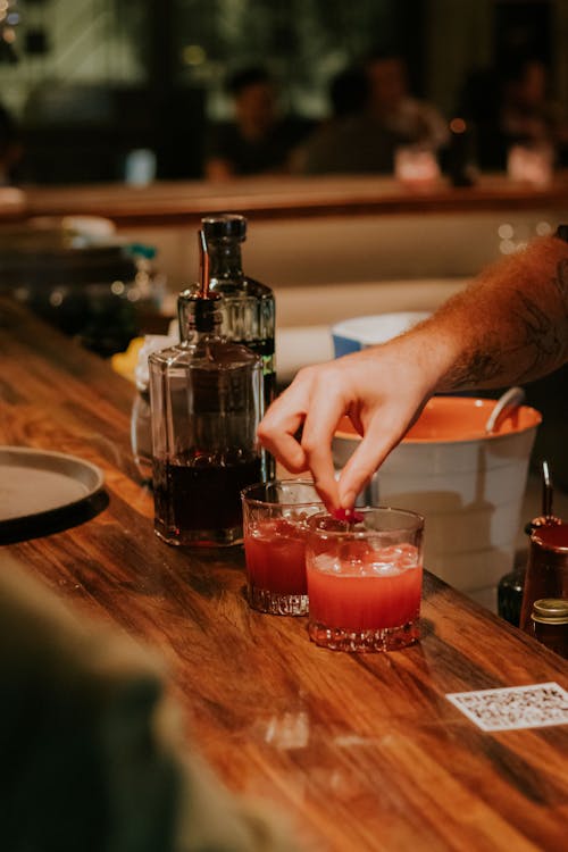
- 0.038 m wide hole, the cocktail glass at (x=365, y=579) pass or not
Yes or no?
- No.
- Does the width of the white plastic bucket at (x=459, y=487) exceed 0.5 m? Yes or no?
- No.
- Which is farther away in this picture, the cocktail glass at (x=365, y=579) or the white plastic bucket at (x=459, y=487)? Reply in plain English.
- Between the cocktail glass at (x=365, y=579) and the white plastic bucket at (x=459, y=487), the one lying at greater depth is the white plastic bucket.
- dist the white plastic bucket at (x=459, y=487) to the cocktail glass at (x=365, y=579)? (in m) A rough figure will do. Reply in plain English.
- As the crow flies, the white plastic bucket at (x=459, y=487) to the cocktail glass at (x=365, y=579) is 0.3 m.
